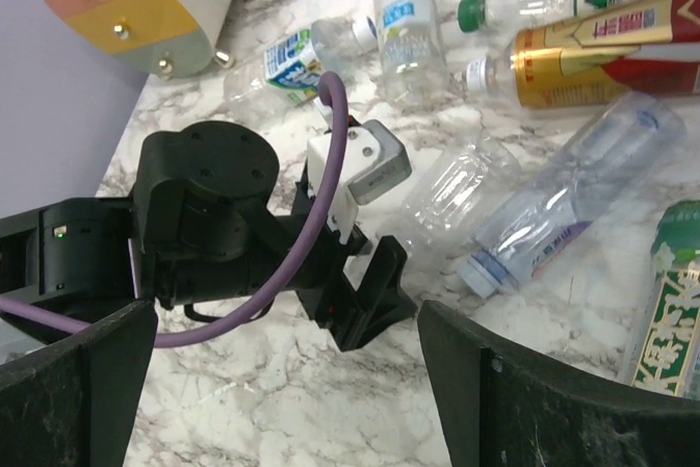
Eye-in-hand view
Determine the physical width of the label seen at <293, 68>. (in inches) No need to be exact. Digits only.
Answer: 3
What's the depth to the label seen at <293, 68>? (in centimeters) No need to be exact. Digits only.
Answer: 52
